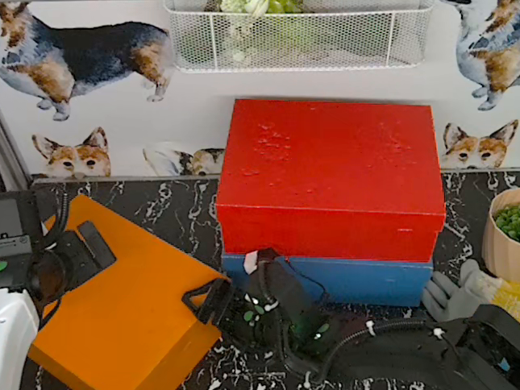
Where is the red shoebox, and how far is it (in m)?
(368, 176), 0.932 m
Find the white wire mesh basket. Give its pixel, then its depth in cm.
(355, 15), 85.7 cm
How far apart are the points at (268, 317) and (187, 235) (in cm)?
44.0
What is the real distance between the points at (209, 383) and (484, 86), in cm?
74.0
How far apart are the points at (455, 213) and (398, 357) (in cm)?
61.6
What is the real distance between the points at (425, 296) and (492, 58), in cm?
45.1
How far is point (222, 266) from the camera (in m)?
0.970
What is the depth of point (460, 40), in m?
1.066
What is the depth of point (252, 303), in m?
0.753
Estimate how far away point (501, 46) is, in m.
1.074
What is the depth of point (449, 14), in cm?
101.2
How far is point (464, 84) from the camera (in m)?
1.131
